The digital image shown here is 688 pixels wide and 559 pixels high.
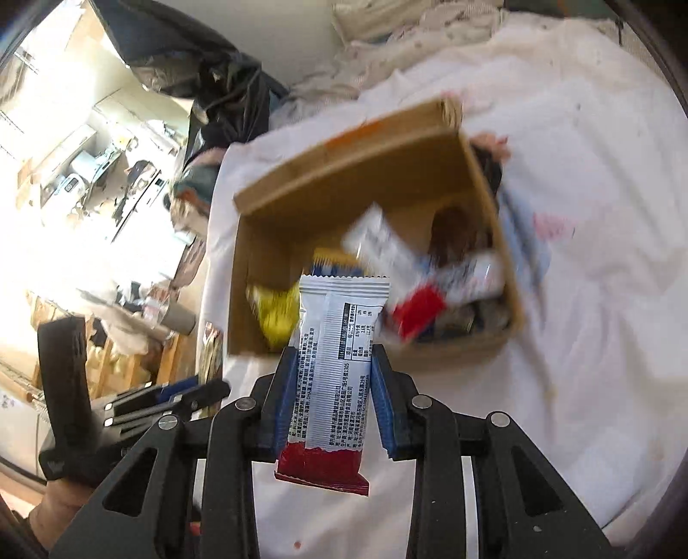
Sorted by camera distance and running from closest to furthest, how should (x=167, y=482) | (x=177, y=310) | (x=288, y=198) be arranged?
(x=167, y=482)
(x=288, y=198)
(x=177, y=310)

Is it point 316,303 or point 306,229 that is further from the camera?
point 306,229

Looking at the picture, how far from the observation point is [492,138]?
0.295m

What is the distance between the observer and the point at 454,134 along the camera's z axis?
0.192 m

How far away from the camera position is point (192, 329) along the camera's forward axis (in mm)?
1592

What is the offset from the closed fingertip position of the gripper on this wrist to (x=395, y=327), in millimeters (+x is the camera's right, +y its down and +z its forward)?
(45, -6, 61)

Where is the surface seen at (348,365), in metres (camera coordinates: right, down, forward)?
(0.006, 0.035, 0.112)

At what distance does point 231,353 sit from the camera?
0.873 ft

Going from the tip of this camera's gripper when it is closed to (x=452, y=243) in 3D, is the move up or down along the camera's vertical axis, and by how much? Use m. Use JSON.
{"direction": "up", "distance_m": 0.075}

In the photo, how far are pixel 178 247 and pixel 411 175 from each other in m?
2.844

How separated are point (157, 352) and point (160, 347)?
7.1cm

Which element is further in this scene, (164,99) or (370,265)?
(164,99)

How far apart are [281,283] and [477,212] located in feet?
0.870

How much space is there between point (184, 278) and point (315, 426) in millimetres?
2482

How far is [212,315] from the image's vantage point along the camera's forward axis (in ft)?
1.566

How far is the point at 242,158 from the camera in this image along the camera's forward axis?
59.5 cm

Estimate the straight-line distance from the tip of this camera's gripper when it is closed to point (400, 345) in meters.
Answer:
0.078

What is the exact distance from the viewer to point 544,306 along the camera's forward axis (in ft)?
0.602

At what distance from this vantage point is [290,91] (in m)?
0.947

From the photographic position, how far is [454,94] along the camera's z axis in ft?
1.175

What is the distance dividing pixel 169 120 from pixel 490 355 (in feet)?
12.073

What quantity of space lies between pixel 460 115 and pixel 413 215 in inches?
5.40

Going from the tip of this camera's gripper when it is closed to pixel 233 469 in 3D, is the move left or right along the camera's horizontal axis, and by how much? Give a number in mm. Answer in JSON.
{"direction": "left", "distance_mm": 25}

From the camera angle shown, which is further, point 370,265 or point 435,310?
point 370,265

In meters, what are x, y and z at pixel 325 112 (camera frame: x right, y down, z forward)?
(-0.025, -0.549, 0.708)

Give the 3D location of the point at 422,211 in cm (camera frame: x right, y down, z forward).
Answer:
(10.6, -8.8, 29.4)

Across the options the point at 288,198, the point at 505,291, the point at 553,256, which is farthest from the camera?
the point at 288,198
